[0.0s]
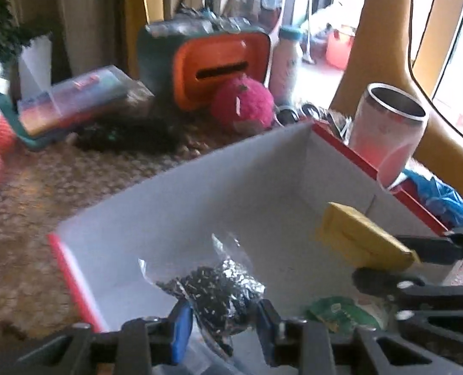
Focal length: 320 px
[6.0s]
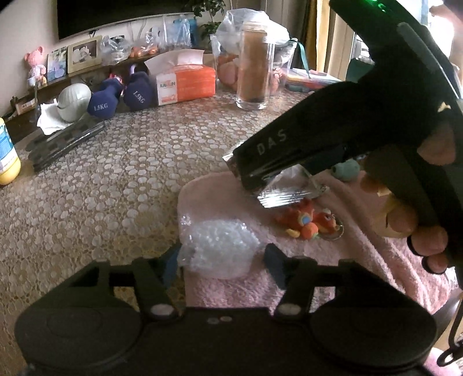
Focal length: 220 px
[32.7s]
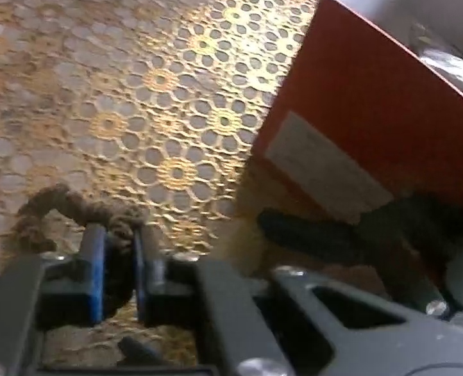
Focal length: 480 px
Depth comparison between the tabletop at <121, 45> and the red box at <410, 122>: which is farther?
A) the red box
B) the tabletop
B) the tabletop
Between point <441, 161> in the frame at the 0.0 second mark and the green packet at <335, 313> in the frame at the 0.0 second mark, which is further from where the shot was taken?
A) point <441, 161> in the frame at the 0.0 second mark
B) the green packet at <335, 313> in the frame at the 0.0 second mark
A) point <441, 161> in the frame at the 0.0 second mark
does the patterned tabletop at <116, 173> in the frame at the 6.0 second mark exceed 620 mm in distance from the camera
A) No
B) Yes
A) No
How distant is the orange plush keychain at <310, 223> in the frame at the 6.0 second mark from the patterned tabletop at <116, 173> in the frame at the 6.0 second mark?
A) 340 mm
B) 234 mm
B) 234 mm
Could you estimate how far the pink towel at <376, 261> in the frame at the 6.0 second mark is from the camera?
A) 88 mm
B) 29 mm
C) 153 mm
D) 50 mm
C) 153 mm
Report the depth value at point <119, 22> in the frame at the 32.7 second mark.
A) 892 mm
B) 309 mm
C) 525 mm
B) 309 mm
